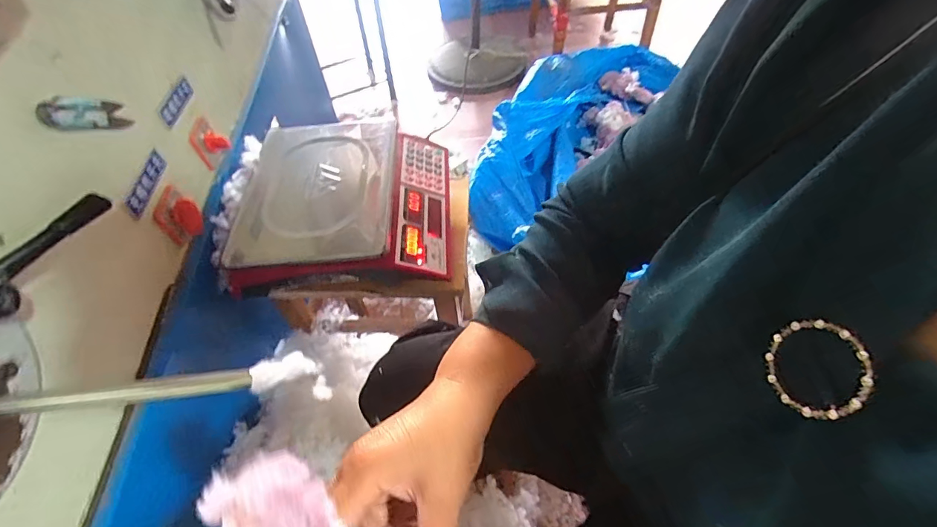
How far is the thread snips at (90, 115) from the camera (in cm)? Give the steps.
Edge pixels: (35, 113), (134, 120)
Real size: about 10.2 cm
Apparent size = sqrt((134 - 35)^2 + (120 - 113)^2) = 99 px
Focal length: about 430 px
Distance = focal length * real size / apparent size = 430 * 10.2 / 99 = 44.3 cm
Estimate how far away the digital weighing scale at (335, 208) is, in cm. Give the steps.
Edge pixels: (229, 223), (451, 223)
Real size: about 35.4 cm
Apparent size = 451 - 229 = 222 px
Distance = focal length * real size / apparent size = 430 * 35.4 / 222 = 68.6 cm
